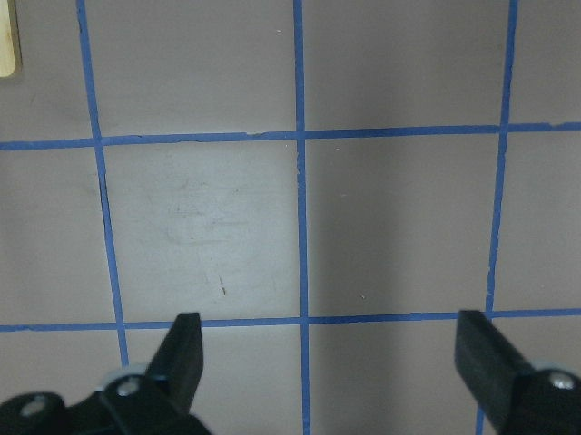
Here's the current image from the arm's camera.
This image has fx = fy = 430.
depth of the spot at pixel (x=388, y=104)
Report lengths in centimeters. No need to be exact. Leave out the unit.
49
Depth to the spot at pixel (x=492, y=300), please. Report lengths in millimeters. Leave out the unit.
545
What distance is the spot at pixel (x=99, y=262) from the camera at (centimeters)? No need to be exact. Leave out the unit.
53
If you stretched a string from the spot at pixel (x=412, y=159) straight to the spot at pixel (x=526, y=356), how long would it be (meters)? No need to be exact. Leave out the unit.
0.31
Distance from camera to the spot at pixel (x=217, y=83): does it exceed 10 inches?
Yes.
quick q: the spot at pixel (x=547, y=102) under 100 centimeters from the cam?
Yes.
